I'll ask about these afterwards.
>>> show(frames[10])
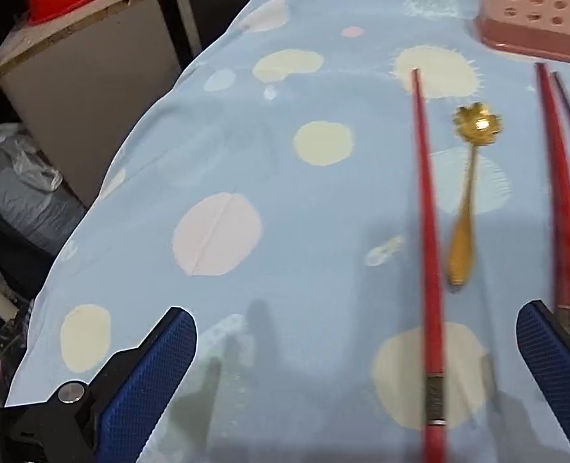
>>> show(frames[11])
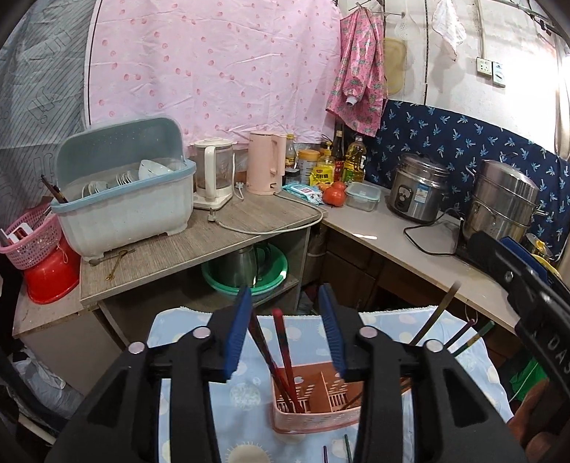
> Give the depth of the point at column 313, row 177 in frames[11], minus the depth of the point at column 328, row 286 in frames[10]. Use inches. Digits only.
32.6
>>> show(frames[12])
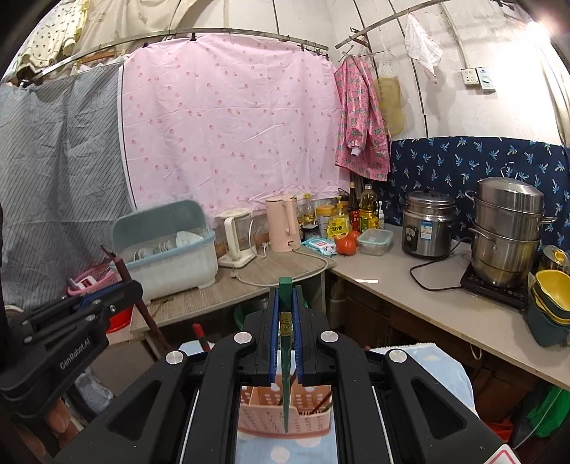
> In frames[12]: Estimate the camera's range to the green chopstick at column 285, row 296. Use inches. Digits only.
4.5
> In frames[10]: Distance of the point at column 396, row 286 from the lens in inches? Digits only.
6.3
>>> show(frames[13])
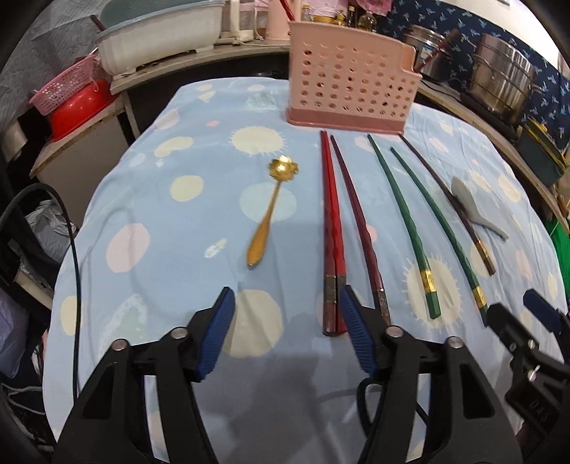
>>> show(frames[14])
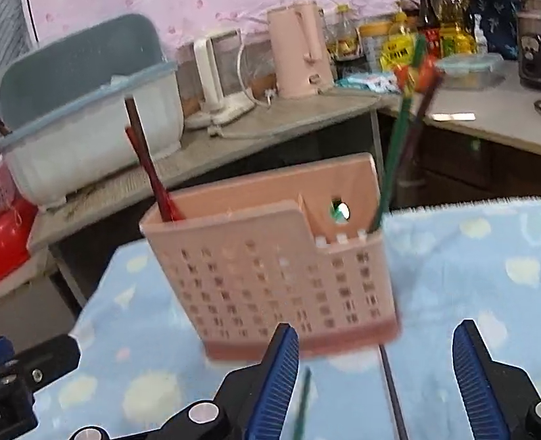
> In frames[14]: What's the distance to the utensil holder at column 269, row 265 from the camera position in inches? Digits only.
11.7
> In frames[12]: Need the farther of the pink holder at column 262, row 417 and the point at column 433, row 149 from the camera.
point at column 433, row 149
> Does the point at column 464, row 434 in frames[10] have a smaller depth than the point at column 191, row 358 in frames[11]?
no
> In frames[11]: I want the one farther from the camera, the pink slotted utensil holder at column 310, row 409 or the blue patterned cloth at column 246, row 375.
blue patterned cloth
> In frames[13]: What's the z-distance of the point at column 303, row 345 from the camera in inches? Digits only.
4.7
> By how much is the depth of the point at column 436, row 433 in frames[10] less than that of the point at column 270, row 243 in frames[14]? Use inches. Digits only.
6.6
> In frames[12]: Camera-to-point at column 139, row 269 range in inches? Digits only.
23.7
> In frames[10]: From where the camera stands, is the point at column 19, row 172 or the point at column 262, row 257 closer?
point at column 262, row 257
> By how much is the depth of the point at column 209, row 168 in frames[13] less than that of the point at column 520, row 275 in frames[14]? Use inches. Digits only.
4.3
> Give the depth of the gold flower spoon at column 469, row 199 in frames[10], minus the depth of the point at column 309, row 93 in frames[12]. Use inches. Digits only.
-34.4
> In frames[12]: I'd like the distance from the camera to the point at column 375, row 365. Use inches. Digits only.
2.6
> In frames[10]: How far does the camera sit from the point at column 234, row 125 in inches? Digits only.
9.2
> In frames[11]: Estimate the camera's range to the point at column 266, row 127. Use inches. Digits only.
36.4
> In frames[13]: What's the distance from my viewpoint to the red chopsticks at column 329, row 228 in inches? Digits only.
6.7
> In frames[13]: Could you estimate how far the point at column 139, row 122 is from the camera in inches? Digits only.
18.5
